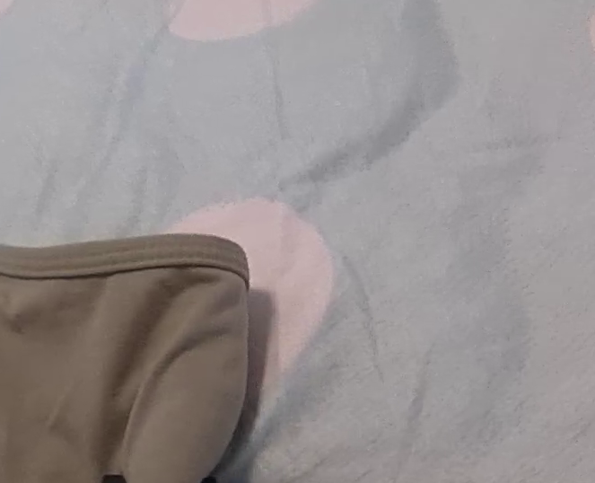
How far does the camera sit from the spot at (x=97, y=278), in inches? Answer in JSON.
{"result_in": 6.1}

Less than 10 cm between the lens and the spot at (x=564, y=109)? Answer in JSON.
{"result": false}

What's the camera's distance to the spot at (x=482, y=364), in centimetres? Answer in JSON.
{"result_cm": 16.8}

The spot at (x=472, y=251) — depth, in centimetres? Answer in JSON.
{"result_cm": 18.6}

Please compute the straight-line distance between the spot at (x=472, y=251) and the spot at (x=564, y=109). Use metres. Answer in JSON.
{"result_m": 0.063}

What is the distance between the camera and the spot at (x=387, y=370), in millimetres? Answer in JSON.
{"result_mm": 173}

